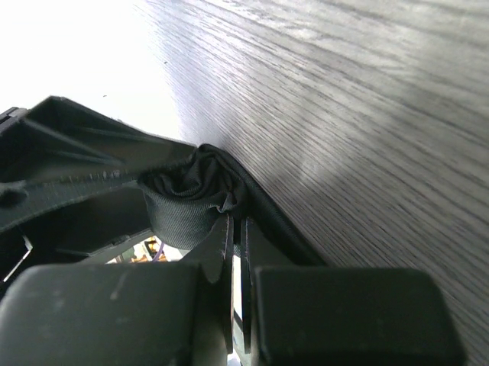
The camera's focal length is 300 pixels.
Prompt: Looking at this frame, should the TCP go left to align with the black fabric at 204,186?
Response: Yes.

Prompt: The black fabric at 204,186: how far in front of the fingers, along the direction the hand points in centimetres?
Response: 0.9 cm along the approach axis.

